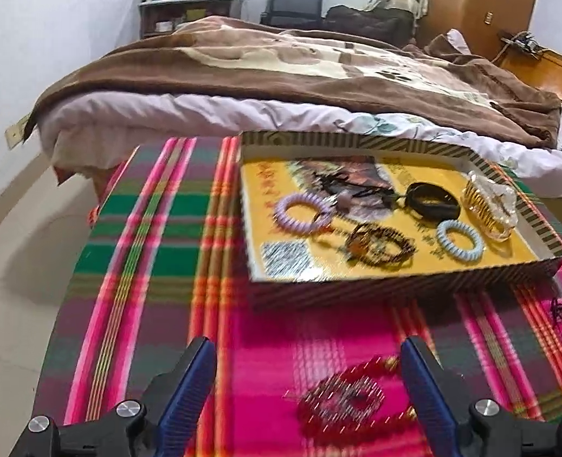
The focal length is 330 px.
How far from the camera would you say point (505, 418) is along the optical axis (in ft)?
0.196

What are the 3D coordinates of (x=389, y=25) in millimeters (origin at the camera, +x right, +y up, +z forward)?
(783, 1577, 2112)

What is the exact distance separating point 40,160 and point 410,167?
5.226 ft

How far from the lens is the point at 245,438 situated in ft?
0.521

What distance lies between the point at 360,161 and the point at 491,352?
277 mm

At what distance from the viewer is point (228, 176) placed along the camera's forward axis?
36.4cm

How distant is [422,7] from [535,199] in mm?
2585

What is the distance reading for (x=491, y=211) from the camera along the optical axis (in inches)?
11.76

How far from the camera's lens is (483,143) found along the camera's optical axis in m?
0.702

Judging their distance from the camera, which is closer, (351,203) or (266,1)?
(351,203)

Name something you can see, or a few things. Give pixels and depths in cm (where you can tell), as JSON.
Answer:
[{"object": "red bead bracelet", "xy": [357, 403]}, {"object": "lilac coil band", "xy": [302, 211]}, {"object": "striped-walled tray", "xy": [401, 294], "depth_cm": 23.4}, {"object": "brown bead bracelet", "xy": [382, 244]}]

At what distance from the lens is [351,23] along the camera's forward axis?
2118 mm

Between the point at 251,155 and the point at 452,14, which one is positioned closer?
the point at 251,155

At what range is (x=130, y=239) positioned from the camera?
10.82 inches

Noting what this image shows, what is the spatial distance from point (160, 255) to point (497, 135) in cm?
94.0

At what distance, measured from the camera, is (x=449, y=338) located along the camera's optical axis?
0.219 meters

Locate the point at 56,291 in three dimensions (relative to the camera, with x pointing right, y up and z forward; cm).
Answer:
(-67.1, -17.1, 81.1)
